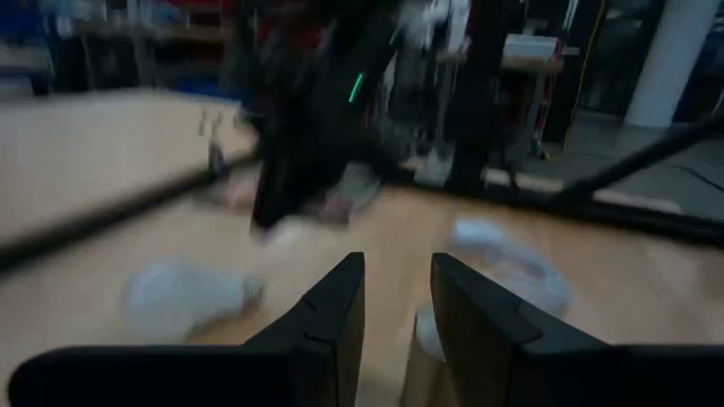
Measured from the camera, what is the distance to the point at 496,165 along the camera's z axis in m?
0.557

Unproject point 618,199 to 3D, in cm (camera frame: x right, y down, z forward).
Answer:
(41.6, -1.1, 59.7)

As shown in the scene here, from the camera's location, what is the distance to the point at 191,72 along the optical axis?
2.623 meters

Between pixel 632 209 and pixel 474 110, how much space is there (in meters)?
0.299

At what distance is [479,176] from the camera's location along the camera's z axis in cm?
57.4

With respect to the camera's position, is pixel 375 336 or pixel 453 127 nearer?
pixel 375 336

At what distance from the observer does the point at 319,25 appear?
0.250m

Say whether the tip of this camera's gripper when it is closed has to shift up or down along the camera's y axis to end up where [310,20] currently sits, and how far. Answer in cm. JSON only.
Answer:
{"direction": "up", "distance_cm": 14.4}

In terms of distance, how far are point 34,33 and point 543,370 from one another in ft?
9.243

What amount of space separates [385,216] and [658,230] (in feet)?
1.324

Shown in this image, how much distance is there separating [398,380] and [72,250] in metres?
0.355

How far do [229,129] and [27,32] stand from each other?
196.1 centimetres

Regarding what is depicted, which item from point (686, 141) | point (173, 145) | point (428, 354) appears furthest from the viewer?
point (173, 145)

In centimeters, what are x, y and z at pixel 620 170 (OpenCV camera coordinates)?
(37.9, -5.4, 53.9)

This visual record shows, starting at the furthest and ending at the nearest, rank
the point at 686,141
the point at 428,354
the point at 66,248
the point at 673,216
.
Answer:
the point at 673,216 > the point at 686,141 > the point at 66,248 > the point at 428,354

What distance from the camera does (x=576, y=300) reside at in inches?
14.76

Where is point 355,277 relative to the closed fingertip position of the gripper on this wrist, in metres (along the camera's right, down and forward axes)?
(-0.012, -0.002, -0.023)

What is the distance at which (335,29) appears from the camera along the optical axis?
0.829ft

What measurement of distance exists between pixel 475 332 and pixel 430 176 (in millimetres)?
566

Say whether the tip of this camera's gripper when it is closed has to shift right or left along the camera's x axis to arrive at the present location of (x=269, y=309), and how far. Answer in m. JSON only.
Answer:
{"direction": "left", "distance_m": 0.094}

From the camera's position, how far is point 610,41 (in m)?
3.773

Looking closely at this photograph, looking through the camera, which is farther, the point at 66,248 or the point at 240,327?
the point at 66,248

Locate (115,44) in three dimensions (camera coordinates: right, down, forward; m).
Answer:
(-1.549, -1.005, 2.250)

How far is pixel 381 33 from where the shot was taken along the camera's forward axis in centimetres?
26.8

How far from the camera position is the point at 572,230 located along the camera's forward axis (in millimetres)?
541

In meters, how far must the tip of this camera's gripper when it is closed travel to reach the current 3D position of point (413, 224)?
0.403

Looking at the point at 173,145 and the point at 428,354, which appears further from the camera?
the point at 173,145
